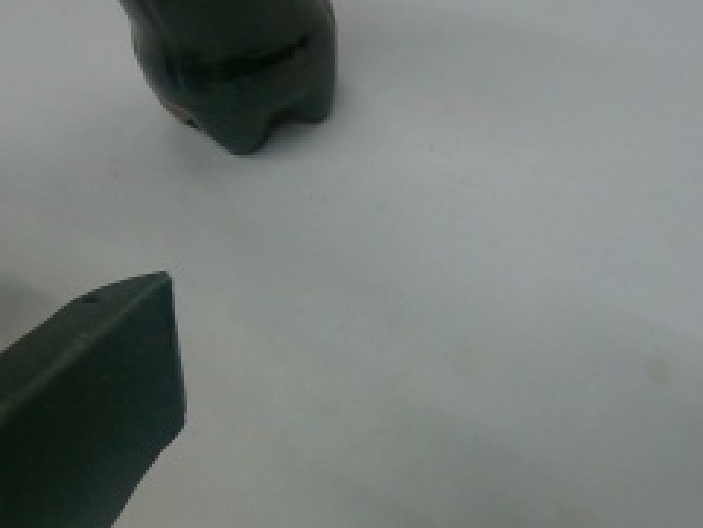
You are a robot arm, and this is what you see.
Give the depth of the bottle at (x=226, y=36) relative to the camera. 0.173 m.
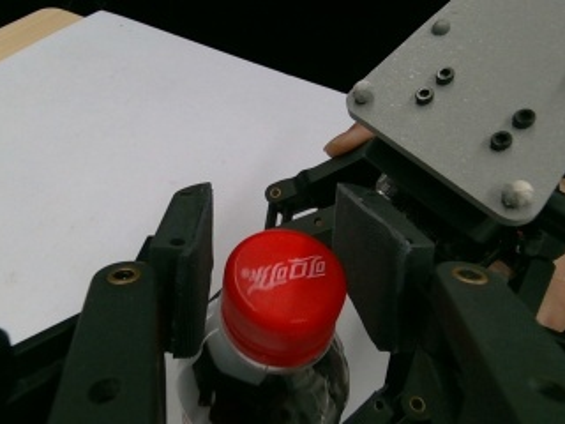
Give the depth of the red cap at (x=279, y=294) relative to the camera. 0.090 m.
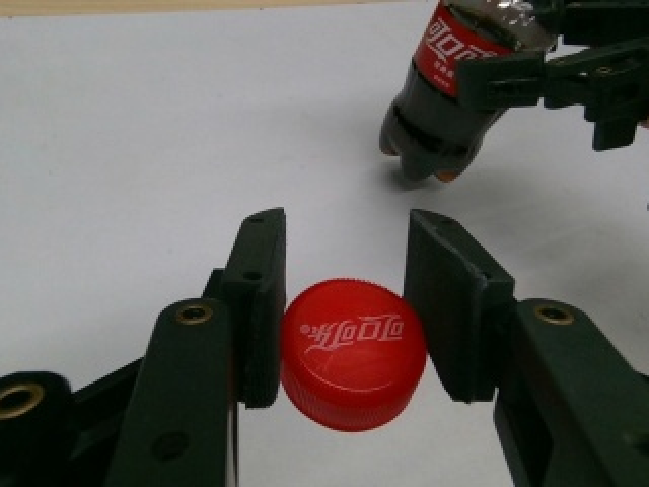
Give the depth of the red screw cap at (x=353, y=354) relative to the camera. 0.088 m.
